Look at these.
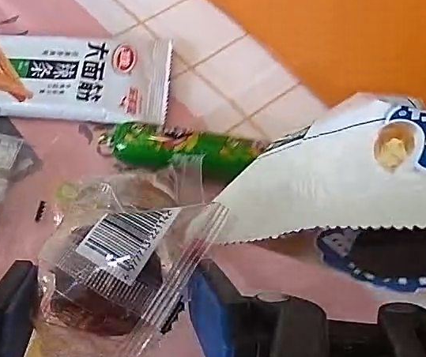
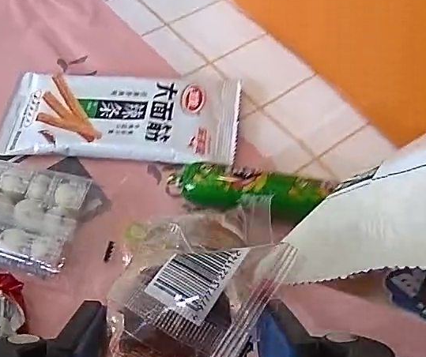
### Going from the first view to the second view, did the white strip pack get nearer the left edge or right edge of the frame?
right edge

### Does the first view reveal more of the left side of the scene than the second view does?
no

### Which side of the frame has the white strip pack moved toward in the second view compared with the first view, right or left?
right

